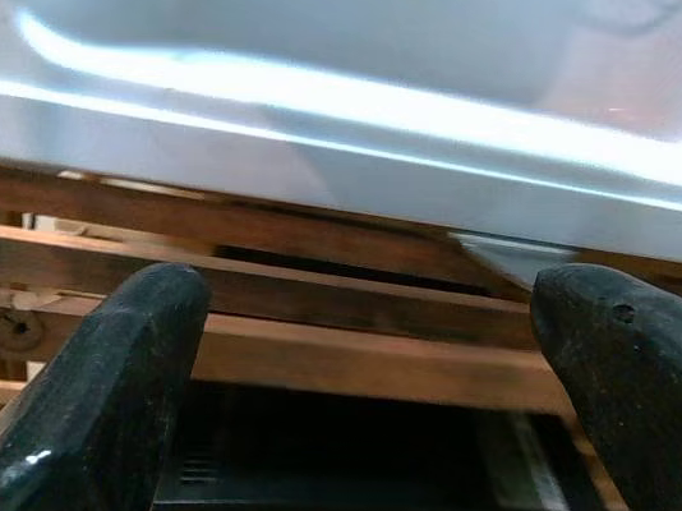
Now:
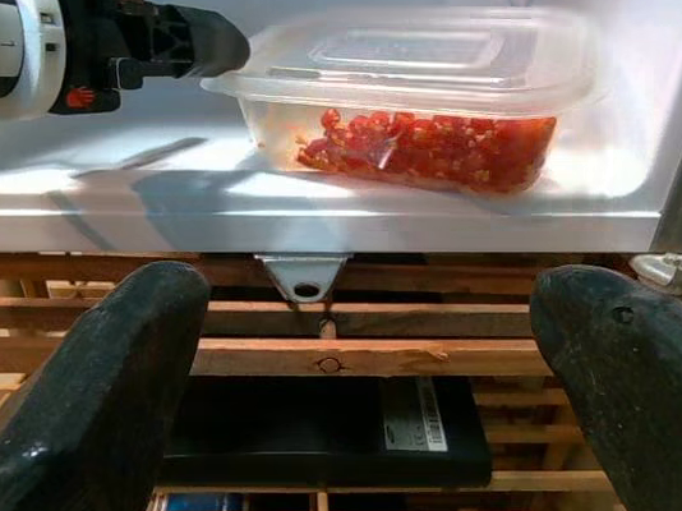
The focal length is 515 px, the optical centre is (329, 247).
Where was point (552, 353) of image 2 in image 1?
on the gripper
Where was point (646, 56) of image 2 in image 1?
out of view
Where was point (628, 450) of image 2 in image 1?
on the gripper
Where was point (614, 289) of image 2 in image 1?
on the gripper
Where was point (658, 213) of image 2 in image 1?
out of view
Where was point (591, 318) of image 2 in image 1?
on the gripper
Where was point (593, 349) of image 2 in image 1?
on the gripper
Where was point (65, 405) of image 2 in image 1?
on the gripper
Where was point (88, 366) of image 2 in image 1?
on the gripper
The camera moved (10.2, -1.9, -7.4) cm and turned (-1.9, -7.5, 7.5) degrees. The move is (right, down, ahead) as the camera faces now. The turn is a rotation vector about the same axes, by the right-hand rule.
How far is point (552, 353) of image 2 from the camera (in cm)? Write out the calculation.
Match in image 1: it moves with the camera, so can't triangulate
Estimated depth ≈ 9.2 cm
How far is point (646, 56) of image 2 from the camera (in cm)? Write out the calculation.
Match in image 1: out of view, so can't triangulate
Estimated depth ≈ 23.2 cm
